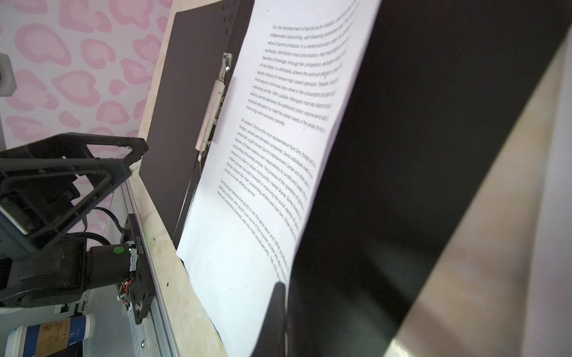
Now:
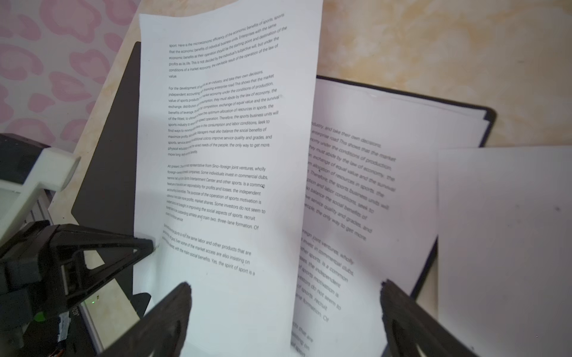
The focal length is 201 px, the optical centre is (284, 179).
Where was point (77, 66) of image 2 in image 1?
[139, 51]
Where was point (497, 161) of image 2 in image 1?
out of view
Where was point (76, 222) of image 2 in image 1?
[142, 181]
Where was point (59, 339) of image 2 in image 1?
[130, 269]
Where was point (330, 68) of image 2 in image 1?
out of view
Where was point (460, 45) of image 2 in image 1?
out of view
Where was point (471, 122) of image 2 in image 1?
out of view
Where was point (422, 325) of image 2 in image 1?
on the gripper
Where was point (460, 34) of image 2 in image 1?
out of view
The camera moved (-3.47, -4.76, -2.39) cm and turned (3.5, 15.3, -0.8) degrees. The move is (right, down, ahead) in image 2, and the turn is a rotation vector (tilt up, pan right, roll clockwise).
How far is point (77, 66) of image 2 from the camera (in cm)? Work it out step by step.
Match in image 1: (139, 51)
Lens distortion: small, but non-square pixels can throw off triangulation
Depth by eye ≈ 41.5 cm
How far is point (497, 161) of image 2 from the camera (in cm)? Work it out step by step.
Match in image 1: out of view, so can't triangulate
Depth by eye ≈ 12.2 cm
